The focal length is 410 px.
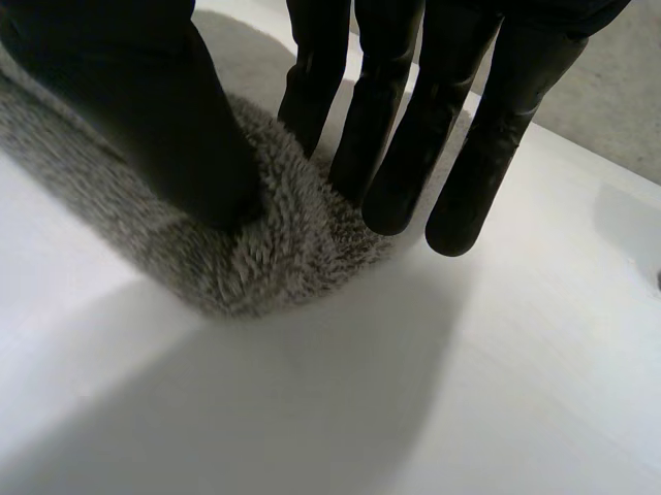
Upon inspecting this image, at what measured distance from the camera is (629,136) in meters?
0.535

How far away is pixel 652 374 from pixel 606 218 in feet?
0.589

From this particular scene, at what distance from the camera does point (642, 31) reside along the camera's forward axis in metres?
0.492

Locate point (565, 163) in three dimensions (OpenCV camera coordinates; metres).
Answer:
(0.253, -0.086, 0.429)

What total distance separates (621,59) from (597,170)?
0.175 metres

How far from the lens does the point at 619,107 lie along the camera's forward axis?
52.9 centimetres

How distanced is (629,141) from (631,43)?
0.396 feet

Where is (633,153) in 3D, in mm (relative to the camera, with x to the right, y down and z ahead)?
(410, -122, 538)

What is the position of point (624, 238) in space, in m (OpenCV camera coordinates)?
(0.213, -0.004, 0.289)

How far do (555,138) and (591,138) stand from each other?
6.3 cm

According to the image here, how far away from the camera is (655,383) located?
6.70 inches

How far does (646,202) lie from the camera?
0.408 m

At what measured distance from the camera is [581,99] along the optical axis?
1.797 ft

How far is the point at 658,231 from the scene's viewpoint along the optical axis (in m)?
0.334

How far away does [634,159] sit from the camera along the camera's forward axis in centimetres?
54.0

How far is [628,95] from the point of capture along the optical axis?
1.705ft
